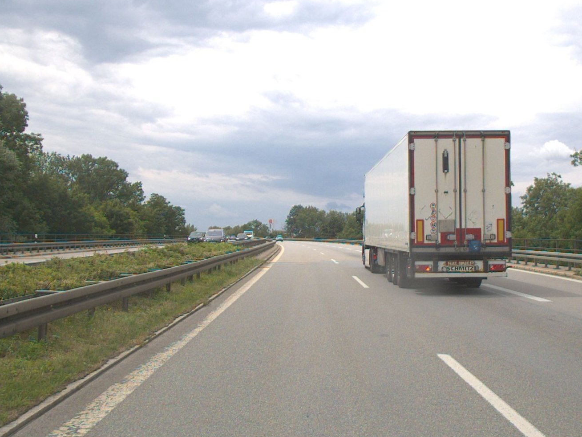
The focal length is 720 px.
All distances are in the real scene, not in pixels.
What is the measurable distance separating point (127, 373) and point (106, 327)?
269 centimetres

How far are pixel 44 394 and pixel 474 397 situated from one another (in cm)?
410

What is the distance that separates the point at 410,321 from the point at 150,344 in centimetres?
517

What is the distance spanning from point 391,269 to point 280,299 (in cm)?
568

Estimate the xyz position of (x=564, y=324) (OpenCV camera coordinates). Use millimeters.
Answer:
(4894, 1809, 12618)

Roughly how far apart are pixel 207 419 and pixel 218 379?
179 cm

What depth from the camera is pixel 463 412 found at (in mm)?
6413

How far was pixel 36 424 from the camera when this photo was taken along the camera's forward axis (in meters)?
6.01

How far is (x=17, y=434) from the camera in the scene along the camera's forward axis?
222 inches

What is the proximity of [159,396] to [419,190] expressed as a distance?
10.9 metres

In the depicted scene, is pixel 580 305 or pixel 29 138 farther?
pixel 29 138

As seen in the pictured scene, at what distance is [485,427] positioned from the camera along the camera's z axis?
5.97 metres

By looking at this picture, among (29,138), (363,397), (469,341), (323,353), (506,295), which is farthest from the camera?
(29,138)

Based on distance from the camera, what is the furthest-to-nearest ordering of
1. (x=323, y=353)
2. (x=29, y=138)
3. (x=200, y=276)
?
(x=29, y=138) → (x=200, y=276) → (x=323, y=353)

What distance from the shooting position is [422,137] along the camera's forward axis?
16.9m

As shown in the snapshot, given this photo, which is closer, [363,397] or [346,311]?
[363,397]

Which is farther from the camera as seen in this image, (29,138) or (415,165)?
(29,138)

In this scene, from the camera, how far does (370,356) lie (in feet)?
31.4

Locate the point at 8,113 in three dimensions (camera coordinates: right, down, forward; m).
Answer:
(-30.31, -10.66, 78.78)

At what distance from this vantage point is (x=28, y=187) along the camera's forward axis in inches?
3082

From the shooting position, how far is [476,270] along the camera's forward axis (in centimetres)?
1709

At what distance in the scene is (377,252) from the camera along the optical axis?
27.7 metres

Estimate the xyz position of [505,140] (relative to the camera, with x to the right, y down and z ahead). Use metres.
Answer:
(5.11, -1.78, 16.96)
